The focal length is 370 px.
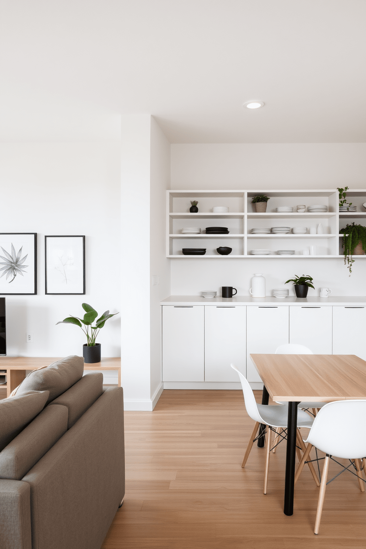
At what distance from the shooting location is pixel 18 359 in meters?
4.19

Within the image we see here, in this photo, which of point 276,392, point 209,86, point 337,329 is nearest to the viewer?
point 276,392

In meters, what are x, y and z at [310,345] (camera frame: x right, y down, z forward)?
(1.38, 0.78, 4.02)

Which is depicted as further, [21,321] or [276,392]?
[21,321]

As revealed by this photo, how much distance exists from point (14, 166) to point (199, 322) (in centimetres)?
284

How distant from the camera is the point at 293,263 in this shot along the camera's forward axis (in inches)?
179

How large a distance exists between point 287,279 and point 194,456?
2567 millimetres

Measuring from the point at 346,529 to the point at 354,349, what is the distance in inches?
92.1

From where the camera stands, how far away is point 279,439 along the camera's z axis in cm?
292

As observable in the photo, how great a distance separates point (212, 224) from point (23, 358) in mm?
2745

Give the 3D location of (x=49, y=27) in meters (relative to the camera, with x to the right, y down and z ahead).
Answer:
(-0.80, -1.48, 2.21)

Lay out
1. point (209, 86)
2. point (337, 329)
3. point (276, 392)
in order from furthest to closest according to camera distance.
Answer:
point (337, 329) → point (209, 86) → point (276, 392)

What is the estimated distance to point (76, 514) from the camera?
4.62 ft

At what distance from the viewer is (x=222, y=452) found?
274cm

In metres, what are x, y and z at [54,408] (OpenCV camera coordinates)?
(-0.54, 0.56, 1.55)

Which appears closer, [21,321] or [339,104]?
[339,104]

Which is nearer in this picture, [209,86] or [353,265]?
[209,86]

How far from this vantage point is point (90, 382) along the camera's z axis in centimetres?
195

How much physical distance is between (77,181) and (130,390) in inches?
97.4

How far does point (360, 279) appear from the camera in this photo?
449 cm

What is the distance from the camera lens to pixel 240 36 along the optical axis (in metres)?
2.30

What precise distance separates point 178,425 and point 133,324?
3.31 feet

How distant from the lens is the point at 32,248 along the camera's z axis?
4.36 meters
